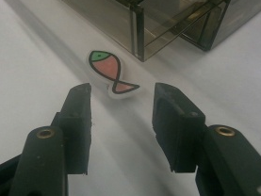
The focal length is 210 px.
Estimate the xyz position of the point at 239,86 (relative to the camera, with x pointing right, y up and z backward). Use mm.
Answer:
(70, 7, -140)

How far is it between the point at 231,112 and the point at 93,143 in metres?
0.08

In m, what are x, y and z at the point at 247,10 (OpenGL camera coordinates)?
(0.080, 0.061, -0.152)

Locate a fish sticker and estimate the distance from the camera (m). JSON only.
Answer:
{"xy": [113, 73], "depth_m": 0.137}

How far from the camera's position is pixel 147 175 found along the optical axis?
0.11 metres

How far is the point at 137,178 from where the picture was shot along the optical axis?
0.349ft

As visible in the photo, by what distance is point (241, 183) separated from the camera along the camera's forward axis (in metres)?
0.05

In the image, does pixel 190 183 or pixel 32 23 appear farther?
pixel 32 23

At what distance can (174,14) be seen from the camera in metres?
0.10

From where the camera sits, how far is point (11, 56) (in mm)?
155

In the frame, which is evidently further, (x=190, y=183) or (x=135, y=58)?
(x=135, y=58)

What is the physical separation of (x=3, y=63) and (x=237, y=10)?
169 mm

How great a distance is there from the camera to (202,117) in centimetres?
7.4

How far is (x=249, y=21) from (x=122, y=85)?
12.2cm

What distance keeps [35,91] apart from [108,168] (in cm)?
7.4

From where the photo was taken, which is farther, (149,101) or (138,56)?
(149,101)

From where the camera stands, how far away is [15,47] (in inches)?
6.31

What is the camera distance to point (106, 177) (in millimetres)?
106
